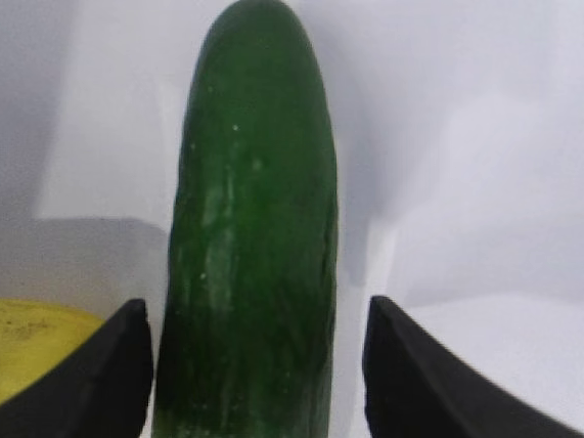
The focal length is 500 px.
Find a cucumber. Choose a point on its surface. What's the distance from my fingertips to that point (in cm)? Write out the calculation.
Where the fingertips would meet: at (254, 332), depth: about 12.1 cm
Cucumber: at (249, 256), depth: about 10.1 cm
Ahead = object depth - fingertip depth = 10.1 - 12.1 = -2.0 cm
Right of the fingertips: about -0.1 cm
Down from the fingertips: about -1.9 cm
Straight-line distance = sqrt(ahead^2 + right^2 + down^2) = sqrt((-2.0)^2 + (-0.1)^2 + (-1.9)^2) = 2.8 cm
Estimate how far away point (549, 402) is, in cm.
13.3
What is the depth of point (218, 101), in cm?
10.3
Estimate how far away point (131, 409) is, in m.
0.103
